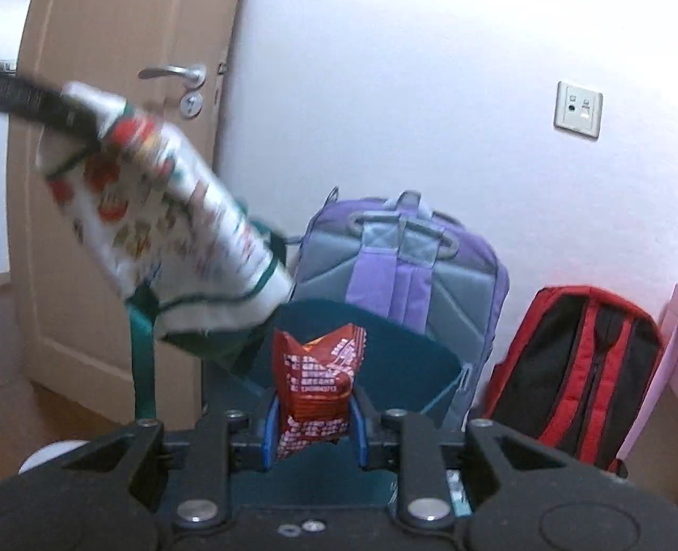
### Compare the depth of the point at x=414, y=492 and the point at x=1, y=464; which is closer to the camera? Use a full sentence.
Of the point at x=414, y=492 and the point at x=1, y=464, the lower depth value goes to the point at x=414, y=492.

### How far from the camera would you say the point at x=93, y=52 is? Use a full sentence.
The point at x=93, y=52 lies at roughly 731 millimetres from the camera.

### Which has more distance from the camera: the point at x=112, y=418 or the point at x=392, y=130? Use a full sentence.
For the point at x=392, y=130 versus the point at x=112, y=418, the deeper object is the point at x=112, y=418.

### Does the point at x=96, y=414 lie beyond 470 millimetres of the camera? Answer yes or no.
Yes

### Along the viewing direction, how far away is the point at x=238, y=69? Tell me briefly.
The scene depth at the point at x=238, y=69 is 781 millimetres.

### What is the Euclidean distance between the point at x=414, y=492 and the point at x=96, y=414? Use a full sentence.
The vector from the point at x=414, y=492 to the point at x=96, y=414 has a length of 1338 millimetres.

